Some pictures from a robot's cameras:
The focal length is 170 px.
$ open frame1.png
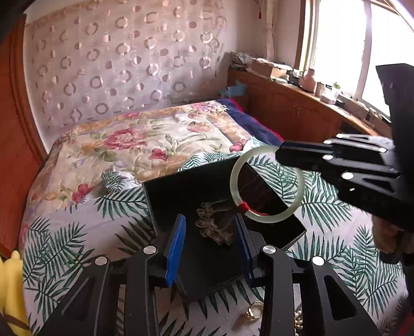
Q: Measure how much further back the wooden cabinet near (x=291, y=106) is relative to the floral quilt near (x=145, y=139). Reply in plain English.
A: Estimated 38.0 cm.
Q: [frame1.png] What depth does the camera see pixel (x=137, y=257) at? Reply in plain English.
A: Pixel (x=137, y=257) sits about 6.7 cm away.
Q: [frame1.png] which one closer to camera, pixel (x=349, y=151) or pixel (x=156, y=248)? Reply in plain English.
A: Closer: pixel (x=156, y=248)
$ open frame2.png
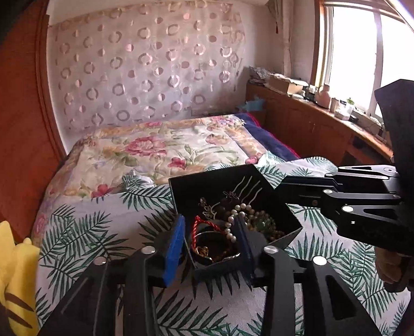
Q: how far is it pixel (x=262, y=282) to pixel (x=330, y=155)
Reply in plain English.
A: Best guess: 145.5 cm.
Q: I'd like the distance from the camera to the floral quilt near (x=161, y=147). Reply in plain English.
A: Estimated at 96.9 cm.
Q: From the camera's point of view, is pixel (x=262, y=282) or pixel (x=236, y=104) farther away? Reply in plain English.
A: It would be pixel (x=236, y=104).
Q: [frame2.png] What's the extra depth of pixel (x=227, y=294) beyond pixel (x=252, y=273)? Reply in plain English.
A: Estimated 8.3 cm.
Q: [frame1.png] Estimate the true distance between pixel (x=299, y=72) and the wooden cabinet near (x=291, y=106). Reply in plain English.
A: They're about 56.9 cm apart.
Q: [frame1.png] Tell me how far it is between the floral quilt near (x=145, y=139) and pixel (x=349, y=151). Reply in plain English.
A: Roughly 94.5 cm.
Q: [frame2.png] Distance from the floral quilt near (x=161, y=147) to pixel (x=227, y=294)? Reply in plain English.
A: 91.5 cm or so.
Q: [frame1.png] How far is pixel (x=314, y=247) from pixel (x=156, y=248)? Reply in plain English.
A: Straight line: 24.7 cm.
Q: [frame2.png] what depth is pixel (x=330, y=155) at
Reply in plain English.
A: Looks like 110.2 cm.
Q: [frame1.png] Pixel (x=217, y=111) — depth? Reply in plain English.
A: Roughly 123.8 cm.
